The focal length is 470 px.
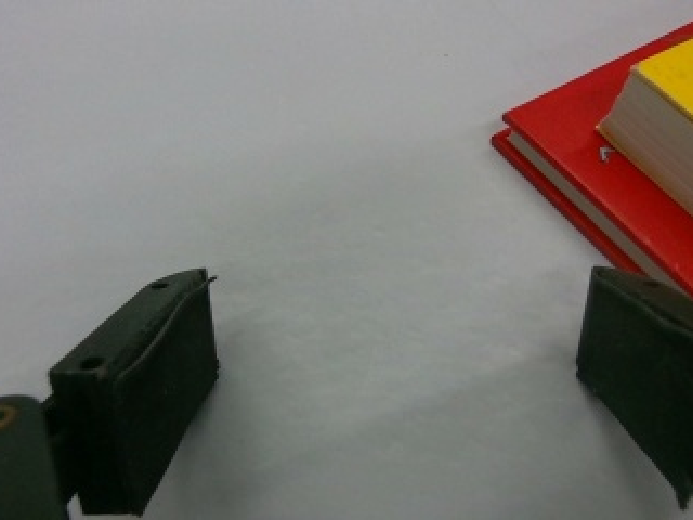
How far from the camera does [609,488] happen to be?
0.291ft

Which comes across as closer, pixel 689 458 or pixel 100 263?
pixel 689 458

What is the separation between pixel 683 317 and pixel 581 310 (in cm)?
4.0

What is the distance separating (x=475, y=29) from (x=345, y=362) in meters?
0.122

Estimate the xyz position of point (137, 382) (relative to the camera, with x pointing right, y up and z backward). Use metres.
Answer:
(-0.028, -0.017, -0.064)

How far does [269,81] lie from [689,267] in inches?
4.83

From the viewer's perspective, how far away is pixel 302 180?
127 millimetres

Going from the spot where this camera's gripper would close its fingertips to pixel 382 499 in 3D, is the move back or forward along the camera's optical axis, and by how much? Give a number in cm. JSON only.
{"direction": "back", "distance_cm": 2.4}

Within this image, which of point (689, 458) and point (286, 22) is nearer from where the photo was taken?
point (689, 458)

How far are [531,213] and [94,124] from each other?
0.126 m

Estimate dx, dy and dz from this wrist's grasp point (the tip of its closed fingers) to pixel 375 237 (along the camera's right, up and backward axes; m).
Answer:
(-0.005, 0.013, -0.005)

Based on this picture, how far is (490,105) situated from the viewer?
0.139 m

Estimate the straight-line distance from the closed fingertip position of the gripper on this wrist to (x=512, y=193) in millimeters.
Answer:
41

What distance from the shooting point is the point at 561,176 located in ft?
0.374

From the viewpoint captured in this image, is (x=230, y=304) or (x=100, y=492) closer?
(x=100, y=492)

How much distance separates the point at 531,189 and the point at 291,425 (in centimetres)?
8.5

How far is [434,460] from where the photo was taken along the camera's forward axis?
92 millimetres

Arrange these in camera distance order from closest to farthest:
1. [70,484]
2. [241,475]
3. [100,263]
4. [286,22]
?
[70,484] < [241,475] < [100,263] < [286,22]

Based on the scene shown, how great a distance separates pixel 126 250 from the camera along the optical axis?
118mm

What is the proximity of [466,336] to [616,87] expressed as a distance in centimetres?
8.2

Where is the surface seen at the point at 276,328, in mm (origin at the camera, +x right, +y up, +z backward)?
(-16, -15, -107)

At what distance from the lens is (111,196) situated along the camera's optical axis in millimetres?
126

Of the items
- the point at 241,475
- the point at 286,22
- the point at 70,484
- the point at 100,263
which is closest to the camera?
the point at 70,484

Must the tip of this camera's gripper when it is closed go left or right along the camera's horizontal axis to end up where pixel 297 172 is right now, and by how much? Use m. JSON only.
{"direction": "left", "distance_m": 0.026}

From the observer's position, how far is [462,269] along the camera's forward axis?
11.3 cm

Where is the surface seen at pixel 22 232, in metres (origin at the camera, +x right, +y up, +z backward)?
(-0.082, 0.007, -0.121)

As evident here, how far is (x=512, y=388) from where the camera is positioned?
98mm
